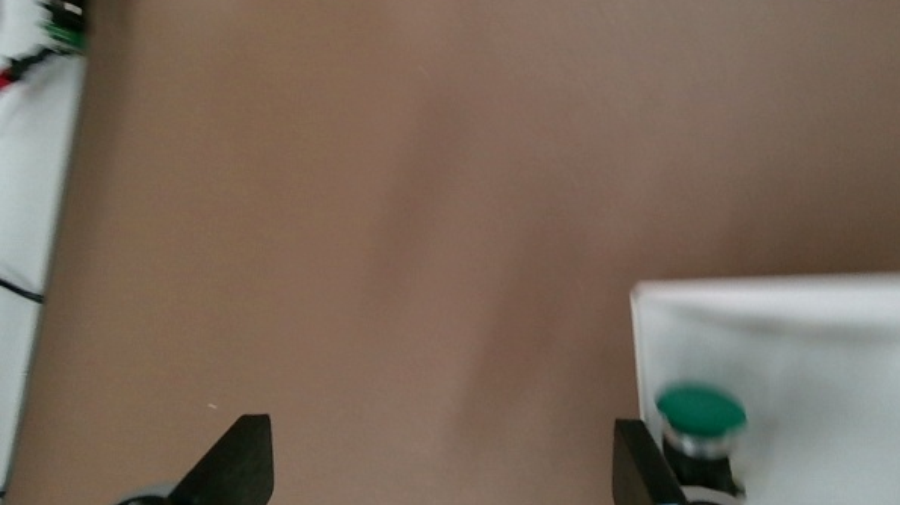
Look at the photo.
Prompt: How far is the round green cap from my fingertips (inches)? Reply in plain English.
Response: About 6.9 inches.

